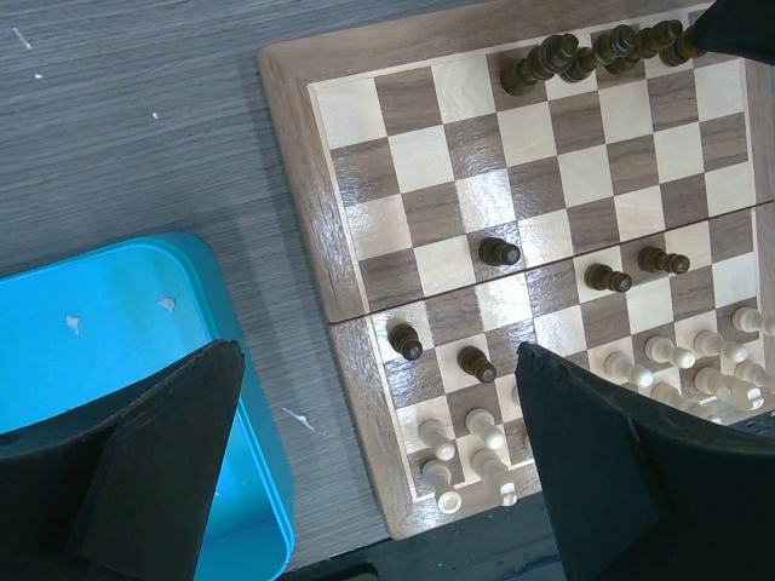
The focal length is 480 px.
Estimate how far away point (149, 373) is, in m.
0.265
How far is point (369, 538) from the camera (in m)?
0.311
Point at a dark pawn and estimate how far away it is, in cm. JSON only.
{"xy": [601, 277], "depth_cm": 27.2}
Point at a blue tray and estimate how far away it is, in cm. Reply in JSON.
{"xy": [90, 329], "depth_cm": 25.6}
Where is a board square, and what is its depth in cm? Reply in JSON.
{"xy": [407, 91], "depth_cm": 24.3}
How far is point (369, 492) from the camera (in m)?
0.306
